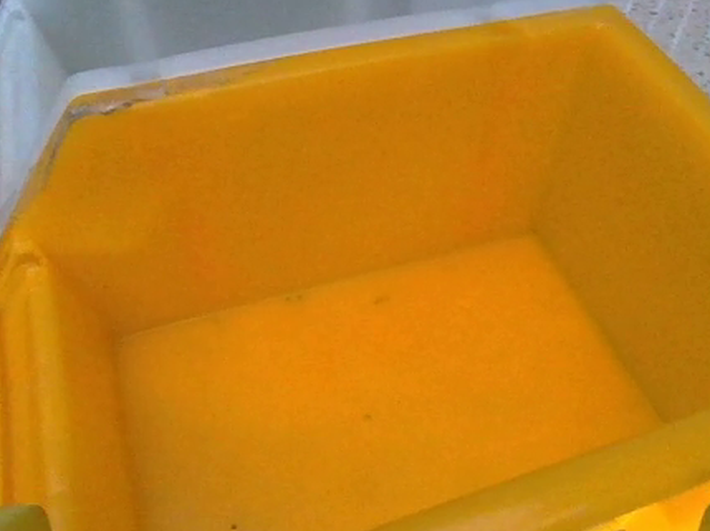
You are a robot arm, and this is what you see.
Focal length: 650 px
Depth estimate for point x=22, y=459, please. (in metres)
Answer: Roughly 0.132 m.
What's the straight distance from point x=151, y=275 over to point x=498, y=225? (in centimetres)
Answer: Somewhere around 11.3 cm.
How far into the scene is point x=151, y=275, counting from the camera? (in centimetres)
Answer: Somewhere near 18.1 cm.
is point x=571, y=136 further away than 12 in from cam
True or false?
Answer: false
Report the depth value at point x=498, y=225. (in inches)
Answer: Roughly 8.6 in.
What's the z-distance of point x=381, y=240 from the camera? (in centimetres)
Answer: About 20.4 cm from the camera.
